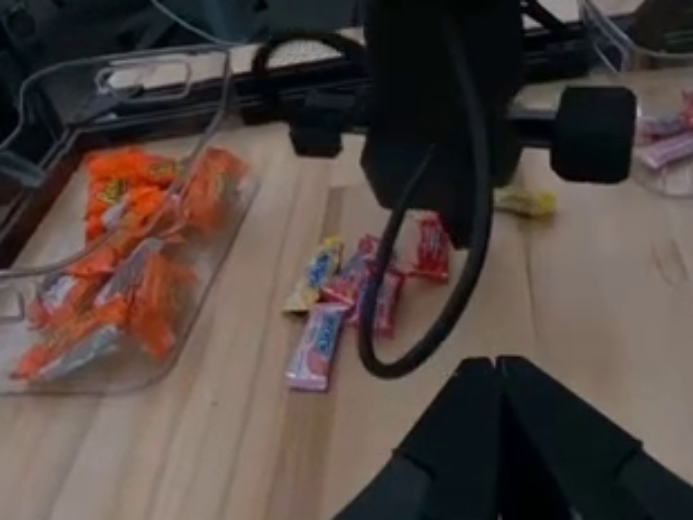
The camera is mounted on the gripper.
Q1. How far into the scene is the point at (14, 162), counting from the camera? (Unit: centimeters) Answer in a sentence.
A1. The depth of the point at (14, 162) is 62.5 cm.

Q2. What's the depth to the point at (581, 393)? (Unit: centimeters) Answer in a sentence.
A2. The distance from the camera to the point at (581, 393) is 36.0 cm.

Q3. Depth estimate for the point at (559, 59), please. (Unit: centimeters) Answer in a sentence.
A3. From the viewpoint of this photo, the point at (559, 59) is 60.1 cm away.

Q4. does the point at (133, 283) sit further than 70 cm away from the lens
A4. Nope.

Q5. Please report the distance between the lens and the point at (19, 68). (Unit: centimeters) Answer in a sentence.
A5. The point at (19, 68) appears at a camera distance of 229.3 cm.

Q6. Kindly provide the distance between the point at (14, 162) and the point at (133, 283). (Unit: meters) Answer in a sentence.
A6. The point at (14, 162) and the point at (133, 283) are 0.232 m apart.

